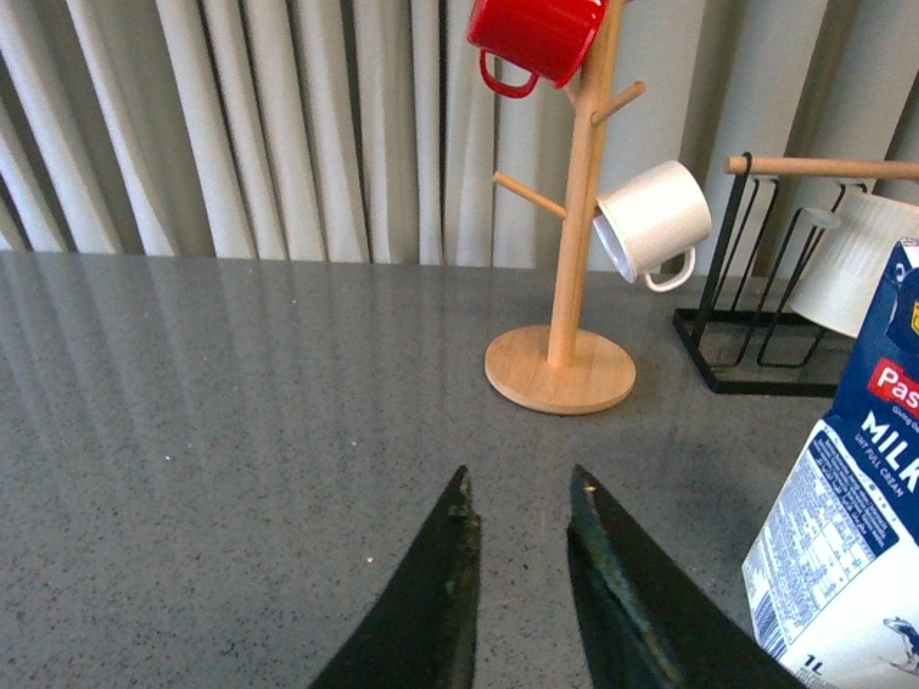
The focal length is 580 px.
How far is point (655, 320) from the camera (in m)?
0.600
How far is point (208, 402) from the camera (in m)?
0.452
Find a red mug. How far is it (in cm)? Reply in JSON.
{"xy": [534, 36], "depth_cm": 33.4}
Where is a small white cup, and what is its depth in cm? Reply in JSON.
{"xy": [655, 218], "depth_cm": 40.5}
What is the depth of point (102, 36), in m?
0.572
